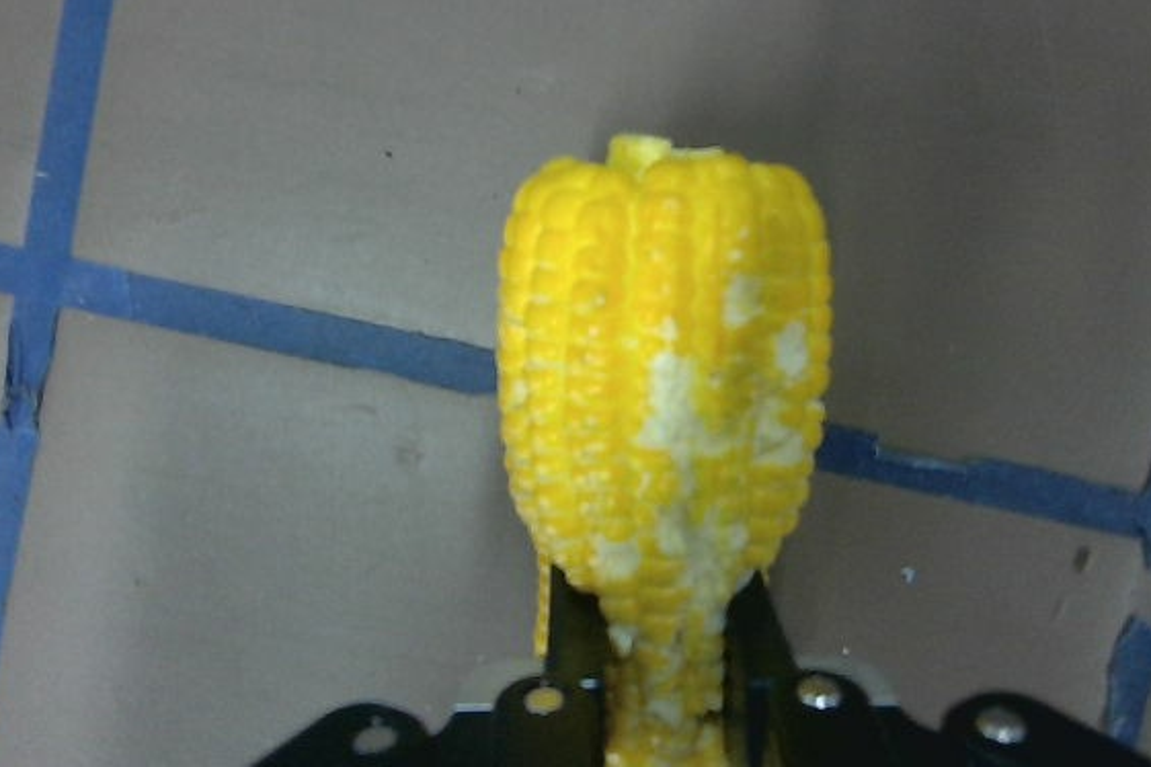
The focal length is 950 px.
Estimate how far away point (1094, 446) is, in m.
0.20
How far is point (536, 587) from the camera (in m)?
0.20
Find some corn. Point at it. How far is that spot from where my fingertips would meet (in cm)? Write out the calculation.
Where the fingertips would meet: at (651, 619), depth ≈ 16.0 cm
Corn: at (665, 286), depth ≈ 12.7 cm
Forward = object depth - fingertip depth = 12.7 - 16.0 = -3.3 cm
Right of the fingertips ≈ -0.1 cm
Down from the fingertips ≈ -5.6 cm
Total distance = sqrt(forward^2 + right^2 + down^2) = sqrt((-3.3)^2 + (-0.1)^2 + (-5.6)^2) = 6.5 cm
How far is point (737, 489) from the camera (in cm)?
13.2
